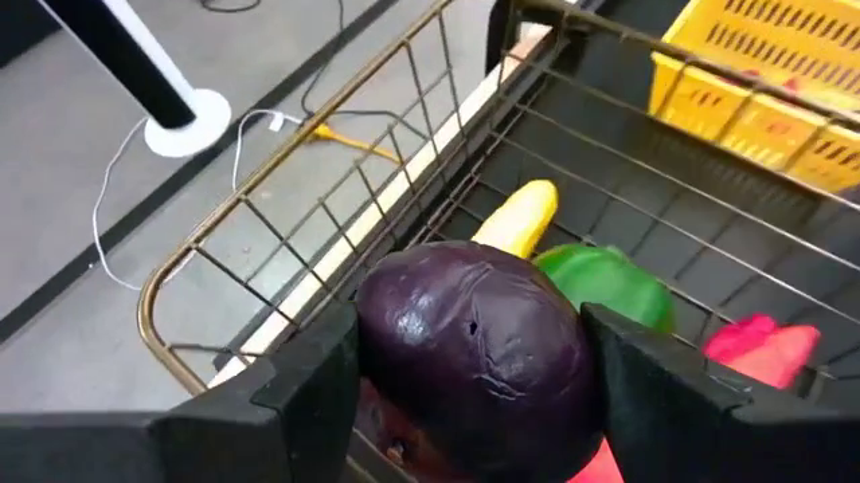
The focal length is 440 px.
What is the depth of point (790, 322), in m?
0.249
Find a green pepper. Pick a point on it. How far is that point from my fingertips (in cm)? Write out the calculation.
Where the fingertips would meet: pixel (474, 321), depth ≈ 11.0 cm
Green pepper: pixel (595, 275), depth ≈ 19.3 cm
Forward = object depth - fingertip depth = 19.3 - 11.0 = 8.3 cm
Right of the fingertips ≈ 6.2 cm
Down from the fingertips ≈ -0.6 cm
Distance = sqrt(forward^2 + right^2 + down^2) = sqrt(8.3^2 + 6.2^2 + (-0.6)^2) = 10.4 cm
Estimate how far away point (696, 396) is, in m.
0.064
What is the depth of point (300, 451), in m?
0.068
